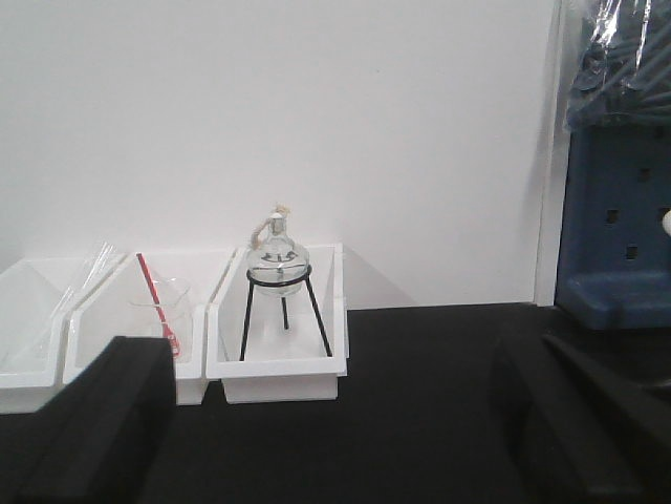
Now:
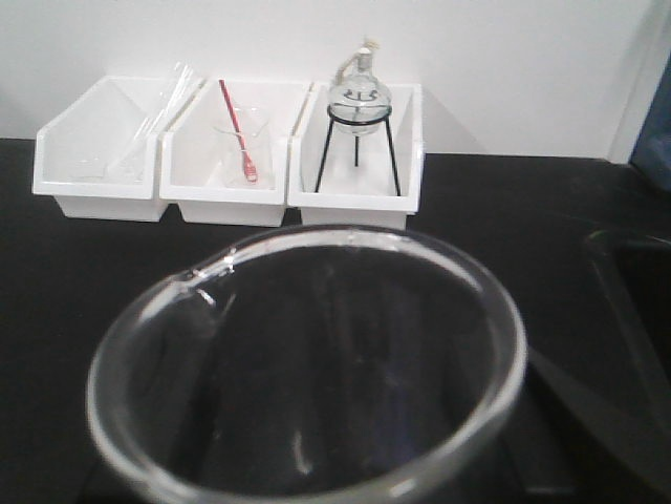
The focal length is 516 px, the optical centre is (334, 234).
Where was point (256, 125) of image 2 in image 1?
[180, 295]
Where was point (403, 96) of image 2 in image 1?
[326, 255]
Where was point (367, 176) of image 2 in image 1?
[298, 338]
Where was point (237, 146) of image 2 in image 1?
[157, 319]
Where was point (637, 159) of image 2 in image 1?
[561, 299]
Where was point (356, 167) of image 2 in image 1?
[287, 329]
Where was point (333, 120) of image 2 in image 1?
[253, 283]
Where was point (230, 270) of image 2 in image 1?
moved
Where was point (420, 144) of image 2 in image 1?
[342, 300]
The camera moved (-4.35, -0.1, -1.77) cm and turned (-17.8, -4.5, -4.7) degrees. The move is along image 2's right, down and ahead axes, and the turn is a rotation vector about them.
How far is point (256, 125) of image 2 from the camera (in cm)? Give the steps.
Same point in image 1: (180, 295)
Lens distortion: small
With the camera's turn undone = (180, 295) rotated by (17.8, 4.5, 4.7) degrees = (224, 122)
Shift in x = 224 - 256 = -32 px
Pixels from centre = 224 - 334 = -110 px
Depth = (focal length * move right - pixels from centre * move ahead) / shift = (516 * (-4.35) - (-110) * (-1.77)) / (-32) = (-2244.6 - 194.7) / (-32) = -2439.3 / (-32) = 76.2 cm
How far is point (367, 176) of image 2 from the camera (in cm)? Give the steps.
Same point in image 1: (298, 338)
Lens distortion: small
With the camera's turn undone = (298, 338) rotated by (17.8, 4.5, 4.7) degrees = (337, 175)
Shift in x = 337 - 367 = -30 px
Pixels from centre = 337 - 334 = 3 px
Depth = (focal length * move right - pixels from centre * move ahead) / shift = (516 * (-4.35) - 3 * (-1.77)) / (-30) = (-2244.6 - (-5.31)) / (-30) = -2239.29 / (-30) = 74.6 cm
